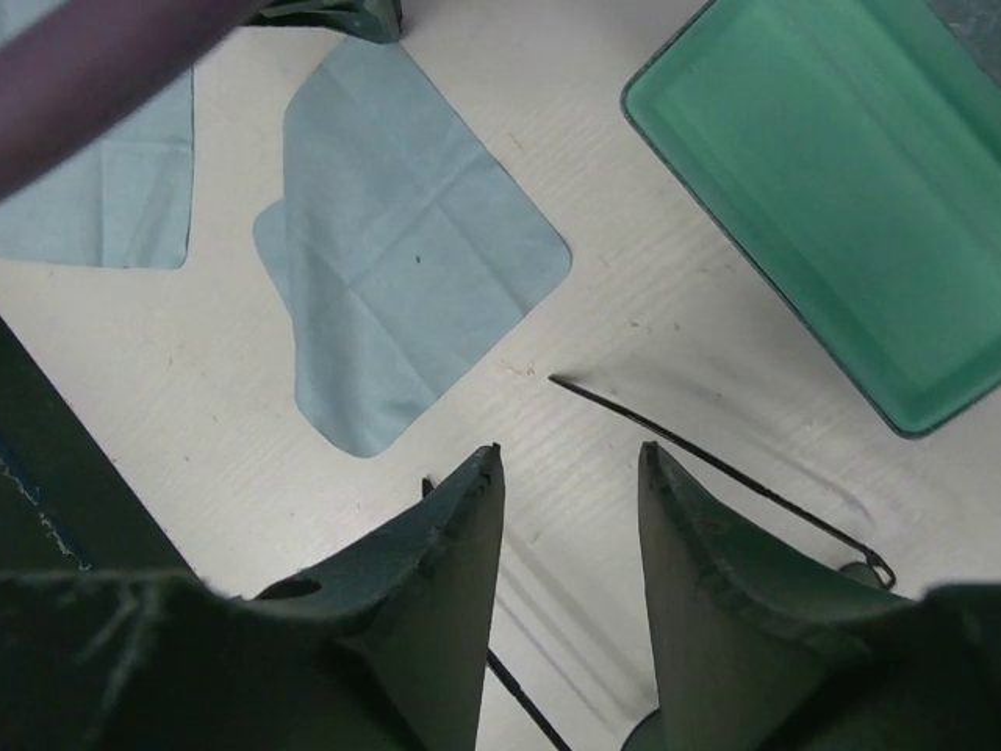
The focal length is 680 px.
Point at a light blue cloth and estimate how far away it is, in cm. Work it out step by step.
Position in the image: (415, 254)
Opposite edges: (284, 159), (475, 362)
Size in pixels = √((475 - 284)² + (362 - 159)²) = 279 px
True size ≈ 12.3 cm
Distance from the camera = focal length · true size / size in pixels = 680 · 12.3 / 279 = 30.0 cm
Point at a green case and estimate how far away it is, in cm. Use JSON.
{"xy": [940, 183], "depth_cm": 22.9}
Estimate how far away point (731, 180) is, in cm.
24.7
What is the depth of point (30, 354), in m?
0.352
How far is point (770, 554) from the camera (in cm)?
8.6
